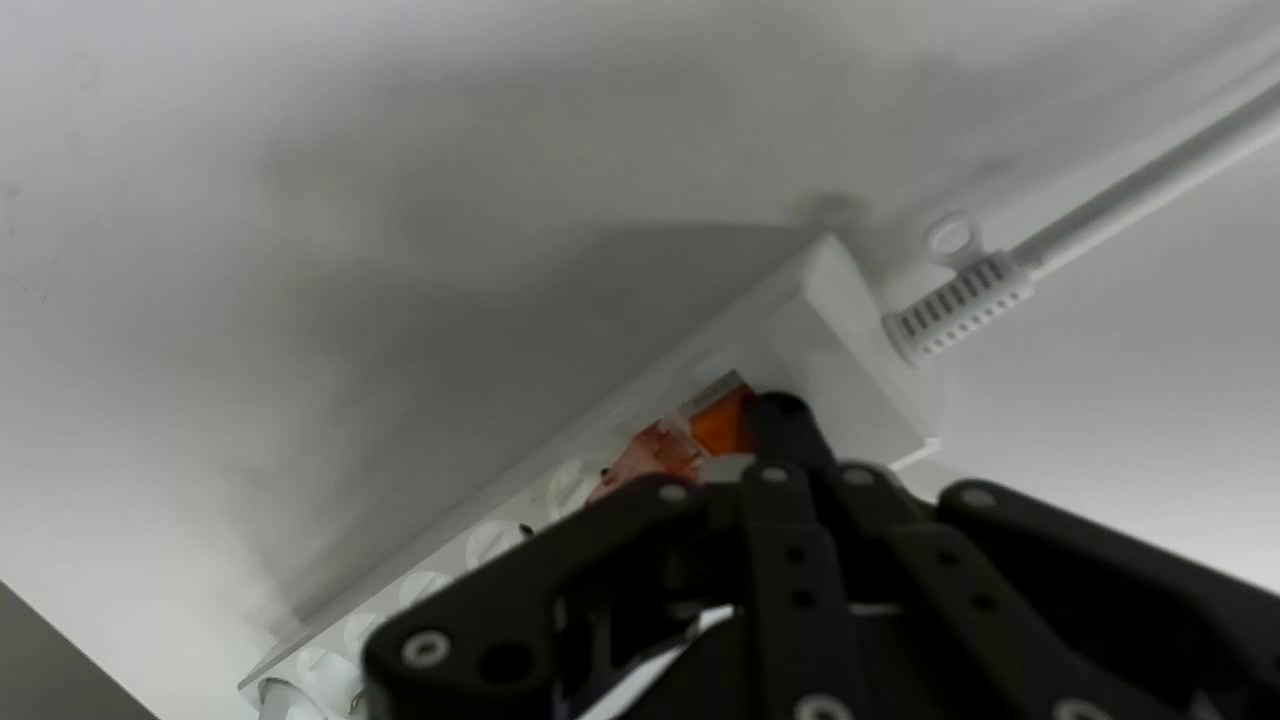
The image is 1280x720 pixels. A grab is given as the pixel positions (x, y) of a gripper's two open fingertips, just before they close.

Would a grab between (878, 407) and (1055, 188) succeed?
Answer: Yes

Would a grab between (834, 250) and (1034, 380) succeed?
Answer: No

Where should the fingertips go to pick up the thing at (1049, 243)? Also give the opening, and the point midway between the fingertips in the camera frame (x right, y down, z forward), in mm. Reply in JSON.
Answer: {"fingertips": [[916, 200], [1001, 383]], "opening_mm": 52, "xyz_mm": [78, -17, 181]}

